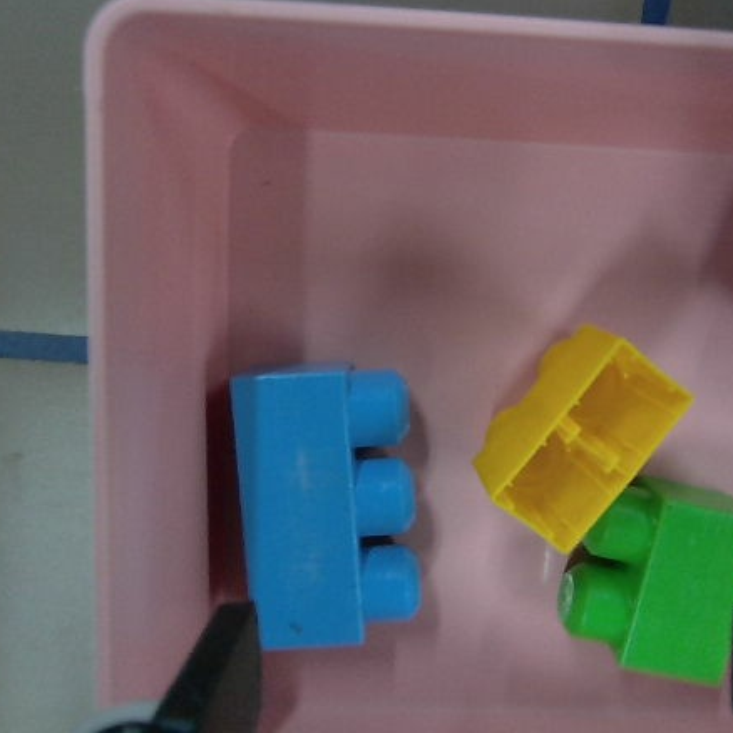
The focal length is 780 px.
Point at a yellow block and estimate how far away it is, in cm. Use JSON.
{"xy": [561, 452], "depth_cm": 27.3}
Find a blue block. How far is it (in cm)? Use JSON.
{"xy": [312, 497], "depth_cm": 26.6}
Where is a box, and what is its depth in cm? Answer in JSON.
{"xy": [420, 193], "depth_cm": 29.4}
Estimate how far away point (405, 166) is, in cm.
29.3
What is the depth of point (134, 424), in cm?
21.3
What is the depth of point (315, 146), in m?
0.290
